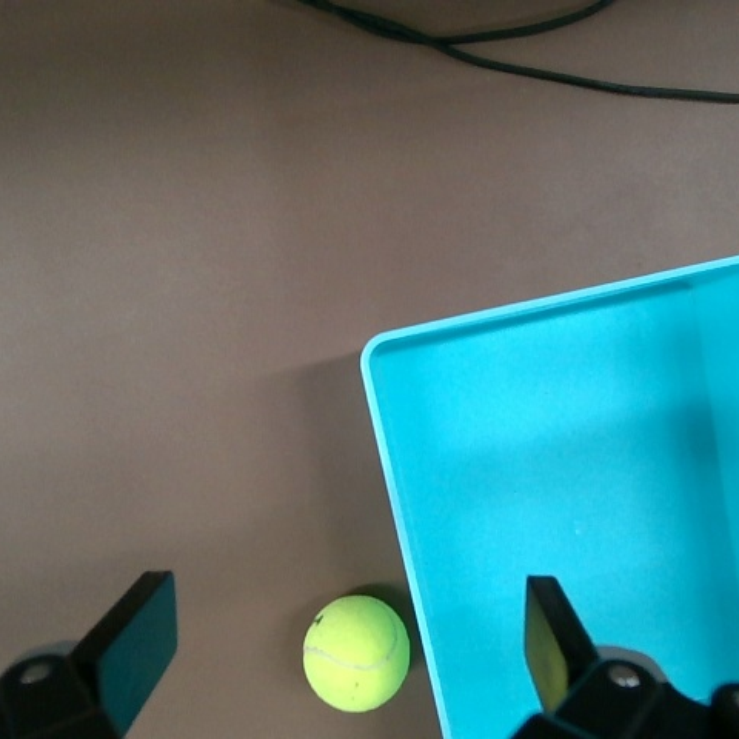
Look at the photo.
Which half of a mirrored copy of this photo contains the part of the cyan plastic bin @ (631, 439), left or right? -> Left
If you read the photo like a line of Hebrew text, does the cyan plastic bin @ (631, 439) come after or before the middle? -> Before
